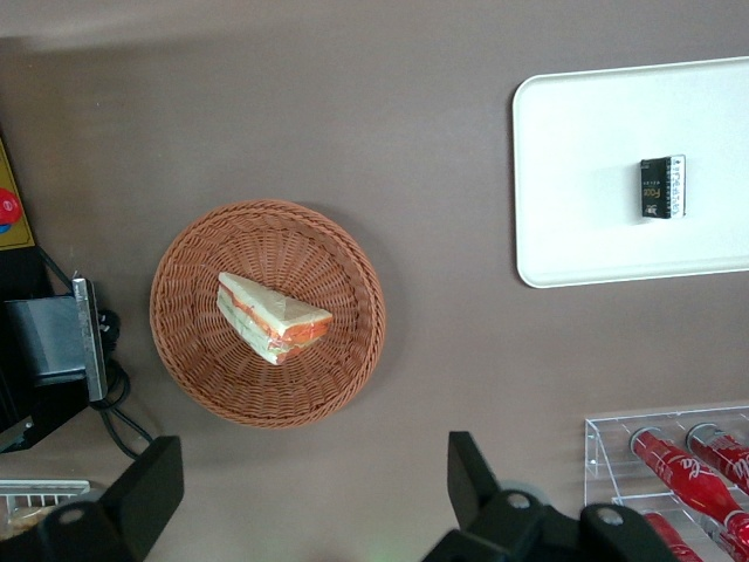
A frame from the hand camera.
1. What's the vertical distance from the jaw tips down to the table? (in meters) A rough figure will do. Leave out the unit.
0.45
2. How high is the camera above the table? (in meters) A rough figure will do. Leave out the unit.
0.60
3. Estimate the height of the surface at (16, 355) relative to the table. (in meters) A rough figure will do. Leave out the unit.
0.09
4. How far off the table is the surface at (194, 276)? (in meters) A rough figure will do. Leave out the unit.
0.02
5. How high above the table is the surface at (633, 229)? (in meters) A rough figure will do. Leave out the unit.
0.00
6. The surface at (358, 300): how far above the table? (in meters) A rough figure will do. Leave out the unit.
0.02
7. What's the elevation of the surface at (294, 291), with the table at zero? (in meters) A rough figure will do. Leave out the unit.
0.02
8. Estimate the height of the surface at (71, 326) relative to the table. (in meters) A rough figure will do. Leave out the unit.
0.05
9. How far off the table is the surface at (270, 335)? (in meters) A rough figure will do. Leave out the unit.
0.12
